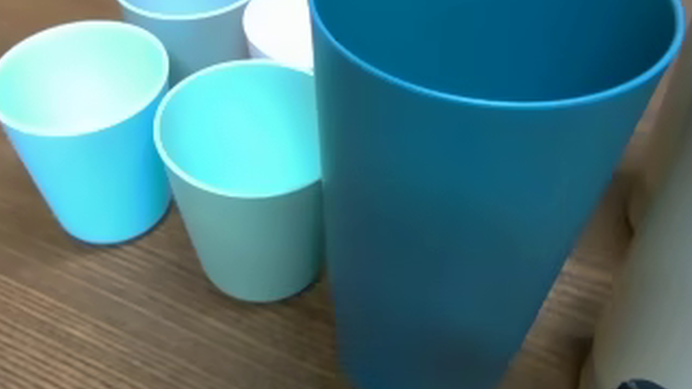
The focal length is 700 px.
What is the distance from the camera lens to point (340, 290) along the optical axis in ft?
0.800

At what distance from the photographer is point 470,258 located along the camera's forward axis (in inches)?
7.57

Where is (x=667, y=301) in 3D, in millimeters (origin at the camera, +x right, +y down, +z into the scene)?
(90, 30, 210)

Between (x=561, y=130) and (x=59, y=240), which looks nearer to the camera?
(x=561, y=130)

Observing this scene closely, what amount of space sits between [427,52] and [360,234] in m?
0.069

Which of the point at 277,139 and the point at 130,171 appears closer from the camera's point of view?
the point at 130,171

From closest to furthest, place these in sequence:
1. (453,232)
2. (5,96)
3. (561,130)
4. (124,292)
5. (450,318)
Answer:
1. (561,130)
2. (453,232)
3. (450,318)
4. (5,96)
5. (124,292)

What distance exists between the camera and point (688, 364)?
211 mm

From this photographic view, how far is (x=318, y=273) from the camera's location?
1.040ft

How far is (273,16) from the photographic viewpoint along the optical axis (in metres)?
0.317

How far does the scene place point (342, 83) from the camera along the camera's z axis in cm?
16.9

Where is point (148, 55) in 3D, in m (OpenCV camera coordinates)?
(-0.090, -0.063, 0.307)

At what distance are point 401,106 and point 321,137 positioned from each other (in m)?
0.048

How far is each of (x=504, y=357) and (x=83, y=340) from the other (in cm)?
17.1

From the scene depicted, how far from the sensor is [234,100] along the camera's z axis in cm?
29.8

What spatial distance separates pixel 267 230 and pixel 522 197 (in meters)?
0.115

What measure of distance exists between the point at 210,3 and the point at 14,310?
19.0 centimetres

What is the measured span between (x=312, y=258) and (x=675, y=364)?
0.136 m

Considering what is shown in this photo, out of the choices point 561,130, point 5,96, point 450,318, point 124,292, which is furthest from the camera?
point 124,292

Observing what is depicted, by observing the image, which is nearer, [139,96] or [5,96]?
[5,96]

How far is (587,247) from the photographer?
33.8 cm

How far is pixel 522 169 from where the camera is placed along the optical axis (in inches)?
6.50

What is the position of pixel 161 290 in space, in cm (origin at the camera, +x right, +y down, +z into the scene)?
(-8.4, 4.3, 31.2)
